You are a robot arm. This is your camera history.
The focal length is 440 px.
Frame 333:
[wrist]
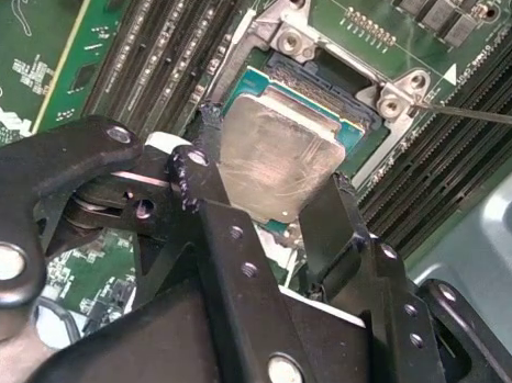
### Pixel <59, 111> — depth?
0.145 meters

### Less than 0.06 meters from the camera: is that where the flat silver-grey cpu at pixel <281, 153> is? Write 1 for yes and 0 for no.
0

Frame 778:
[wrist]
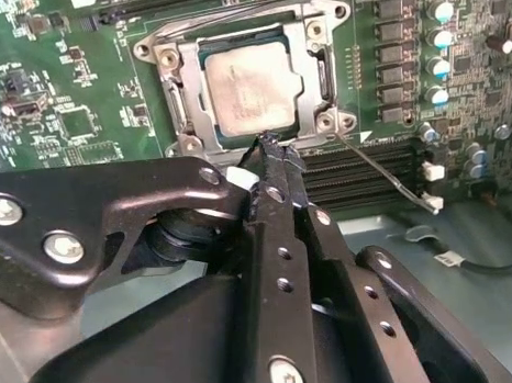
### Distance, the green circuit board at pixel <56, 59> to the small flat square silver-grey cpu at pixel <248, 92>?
0.095 meters

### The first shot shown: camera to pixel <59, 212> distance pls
0.086 meters

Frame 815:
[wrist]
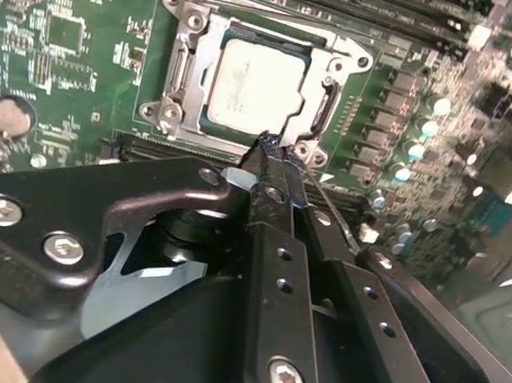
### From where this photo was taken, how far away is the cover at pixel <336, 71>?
0.207 meters

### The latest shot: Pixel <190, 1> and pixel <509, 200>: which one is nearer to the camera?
Pixel <190, 1>

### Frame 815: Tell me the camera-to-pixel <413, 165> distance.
0.244 meters

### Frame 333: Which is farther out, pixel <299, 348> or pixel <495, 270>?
Pixel <495, 270>

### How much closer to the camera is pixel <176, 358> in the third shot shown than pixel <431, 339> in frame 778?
0.035 meters

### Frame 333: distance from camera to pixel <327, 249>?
0.132 meters

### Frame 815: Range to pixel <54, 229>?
0.071 meters

